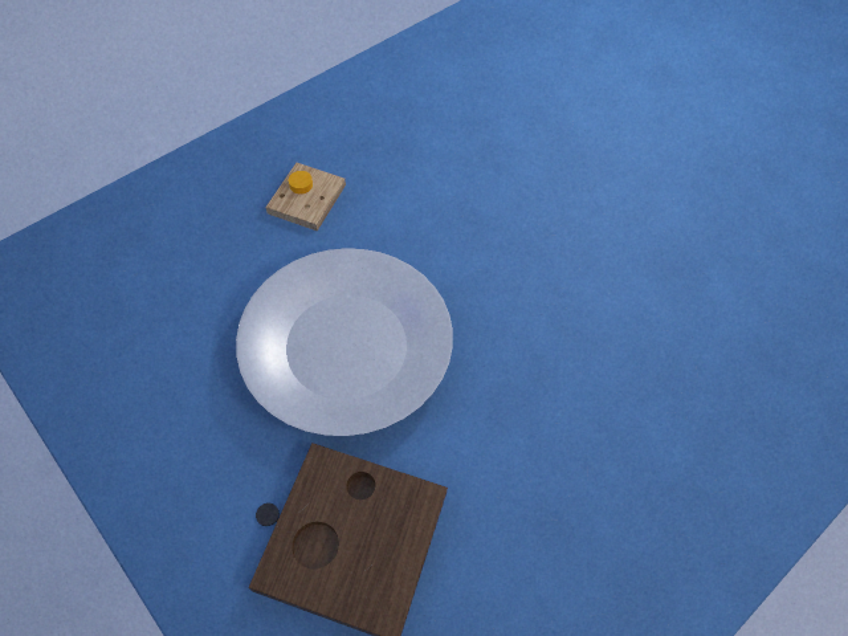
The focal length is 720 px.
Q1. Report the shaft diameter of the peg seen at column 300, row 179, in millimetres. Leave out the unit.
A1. 26

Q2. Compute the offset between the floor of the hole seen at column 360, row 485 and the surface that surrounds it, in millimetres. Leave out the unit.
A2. 13

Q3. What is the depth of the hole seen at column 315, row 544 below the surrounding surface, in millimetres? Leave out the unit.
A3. 9

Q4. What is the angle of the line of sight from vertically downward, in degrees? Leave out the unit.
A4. 31

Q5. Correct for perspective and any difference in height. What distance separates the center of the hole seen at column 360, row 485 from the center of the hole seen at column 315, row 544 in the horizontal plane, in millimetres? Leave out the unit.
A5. 62

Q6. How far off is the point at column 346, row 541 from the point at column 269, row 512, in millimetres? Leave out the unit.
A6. 76

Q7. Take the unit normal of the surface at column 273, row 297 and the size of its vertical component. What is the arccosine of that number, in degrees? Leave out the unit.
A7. 29

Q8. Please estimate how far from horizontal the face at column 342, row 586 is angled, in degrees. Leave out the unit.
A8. 0

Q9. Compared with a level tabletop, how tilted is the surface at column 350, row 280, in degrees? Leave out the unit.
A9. 24

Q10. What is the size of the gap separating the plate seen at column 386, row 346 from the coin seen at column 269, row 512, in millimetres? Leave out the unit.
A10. 68

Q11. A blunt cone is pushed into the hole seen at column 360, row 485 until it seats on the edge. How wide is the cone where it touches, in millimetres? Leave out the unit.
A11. 25

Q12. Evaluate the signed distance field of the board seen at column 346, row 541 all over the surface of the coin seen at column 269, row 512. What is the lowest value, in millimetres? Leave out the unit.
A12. 4

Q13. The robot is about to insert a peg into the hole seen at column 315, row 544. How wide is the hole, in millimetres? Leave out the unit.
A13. 39

